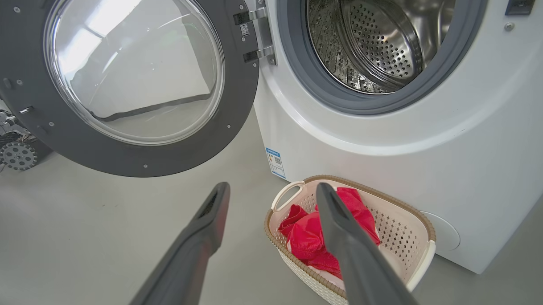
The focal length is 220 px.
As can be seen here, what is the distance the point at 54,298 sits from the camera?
1.744ft

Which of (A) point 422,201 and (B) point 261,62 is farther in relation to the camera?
(B) point 261,62

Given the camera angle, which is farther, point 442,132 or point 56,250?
point 56,250

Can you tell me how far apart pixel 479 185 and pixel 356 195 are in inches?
8.13

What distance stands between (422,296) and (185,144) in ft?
1.840

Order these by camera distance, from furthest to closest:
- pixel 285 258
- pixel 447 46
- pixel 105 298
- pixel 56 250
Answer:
pixel 56 250 → pixel 105 298 → pixel 285 258 → pixel 447 46

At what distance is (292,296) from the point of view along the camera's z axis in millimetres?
452

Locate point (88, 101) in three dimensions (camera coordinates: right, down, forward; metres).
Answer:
(-0.326, -0.091, 0.374)

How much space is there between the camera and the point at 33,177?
43.41 inches

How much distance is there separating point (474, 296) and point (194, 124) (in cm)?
63.3

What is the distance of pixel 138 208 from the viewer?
0.772 meters

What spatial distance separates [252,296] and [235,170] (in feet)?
1.537

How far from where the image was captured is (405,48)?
0.615 m

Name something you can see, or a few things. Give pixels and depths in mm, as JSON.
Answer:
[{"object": "door", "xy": [128, 73], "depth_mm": 391}]

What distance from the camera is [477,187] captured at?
1.074 feet

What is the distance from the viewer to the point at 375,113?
1.323ft

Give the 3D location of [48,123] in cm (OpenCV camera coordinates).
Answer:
(-37.4, -4.9, 34.5)

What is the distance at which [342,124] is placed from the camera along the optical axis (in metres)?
0.468
